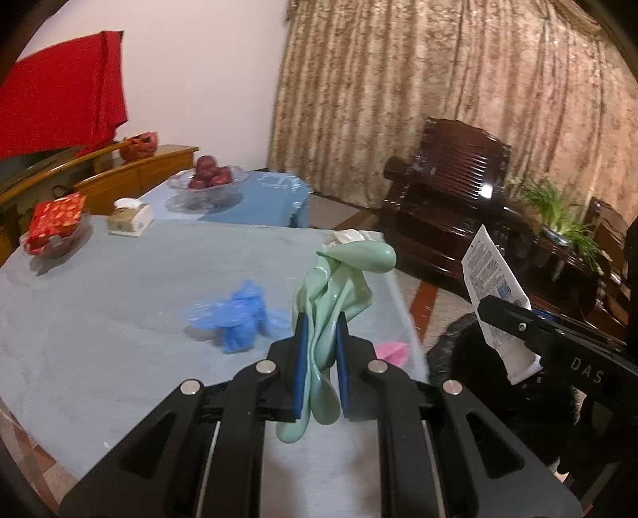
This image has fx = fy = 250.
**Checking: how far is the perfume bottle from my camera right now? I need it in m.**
I don't see the perfume bottle anywhere in the frame.

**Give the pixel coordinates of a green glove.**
(343, 279)

